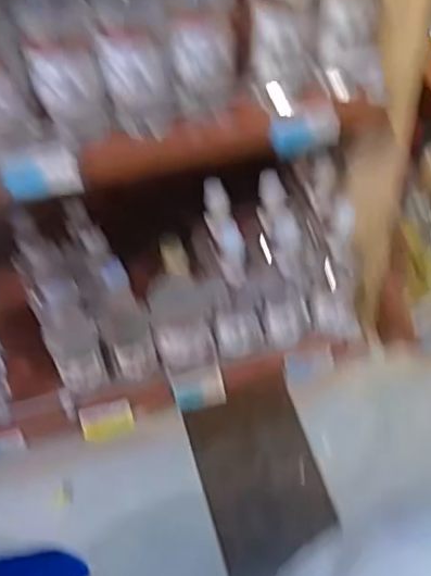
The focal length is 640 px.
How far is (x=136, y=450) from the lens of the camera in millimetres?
1155

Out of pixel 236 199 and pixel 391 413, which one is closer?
pixel 236 199

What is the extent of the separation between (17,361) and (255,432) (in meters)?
0.452

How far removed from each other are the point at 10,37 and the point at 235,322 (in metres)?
0.531

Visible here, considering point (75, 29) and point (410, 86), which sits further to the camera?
point (410, 86)

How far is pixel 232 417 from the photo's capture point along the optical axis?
46.49 inches

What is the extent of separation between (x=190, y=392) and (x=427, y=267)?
441 mm

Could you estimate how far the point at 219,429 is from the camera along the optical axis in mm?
1170

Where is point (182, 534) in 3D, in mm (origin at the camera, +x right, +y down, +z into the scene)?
(-52, 390, 1007)

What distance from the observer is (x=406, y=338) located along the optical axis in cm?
126.4

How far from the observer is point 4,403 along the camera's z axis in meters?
1.020

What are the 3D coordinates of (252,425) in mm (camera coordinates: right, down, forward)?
(68, 256, 1191)

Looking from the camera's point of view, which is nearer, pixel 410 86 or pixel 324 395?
pixel 410 86

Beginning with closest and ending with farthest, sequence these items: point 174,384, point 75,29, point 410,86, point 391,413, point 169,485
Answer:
point 75,29 → point 410,86 → point 174,384 → point 169,485 → point 391,413

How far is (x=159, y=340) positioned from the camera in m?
0.990

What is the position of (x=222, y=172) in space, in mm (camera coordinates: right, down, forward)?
(9, -168, 929)

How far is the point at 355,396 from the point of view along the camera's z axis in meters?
1.294

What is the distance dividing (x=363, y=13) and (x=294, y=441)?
75.6cm

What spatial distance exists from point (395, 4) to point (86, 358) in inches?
25.63

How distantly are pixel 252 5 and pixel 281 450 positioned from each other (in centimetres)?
78.5

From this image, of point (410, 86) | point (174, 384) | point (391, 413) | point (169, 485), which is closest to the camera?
point (410, 86)

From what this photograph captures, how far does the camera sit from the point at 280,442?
3.924 ft

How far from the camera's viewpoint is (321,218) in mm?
1021
